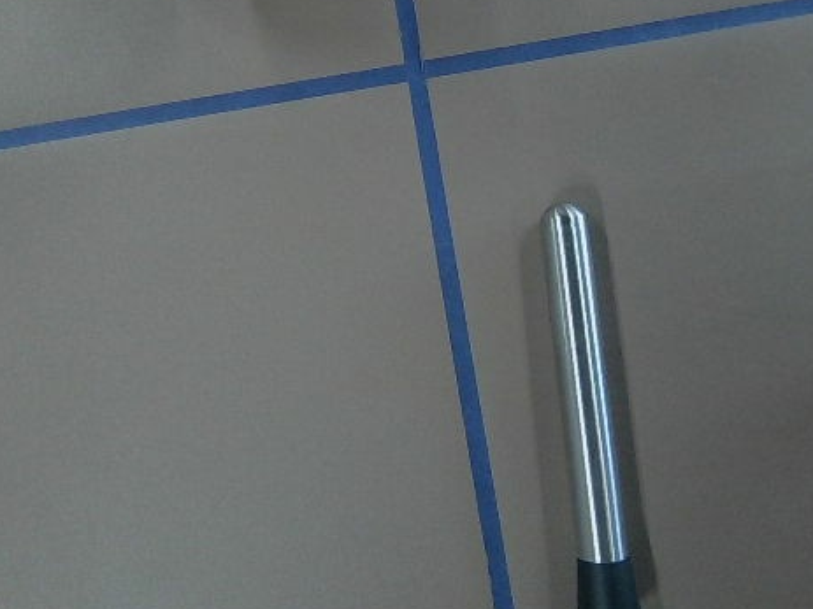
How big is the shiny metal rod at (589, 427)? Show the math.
Physical size ≈ 17.3 cm
Opposite edges: (564, 204), (604, 561)
Size in the image = √((604 - 564)² + (561 - 204)²) = 359 px
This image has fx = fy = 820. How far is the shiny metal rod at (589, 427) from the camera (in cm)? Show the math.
Distance from the camera = focal length × physical size / size in the image = 820 × 17.3 / 359 = 39.5 cm
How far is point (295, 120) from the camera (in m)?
0.431
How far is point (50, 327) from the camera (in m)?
0.428
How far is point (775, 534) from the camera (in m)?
0.409
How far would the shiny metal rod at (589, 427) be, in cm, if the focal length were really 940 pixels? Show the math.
Distance from the camera = focal length × physical size / size in the image = 940 × 17.3 / 359 = 45.3 cm
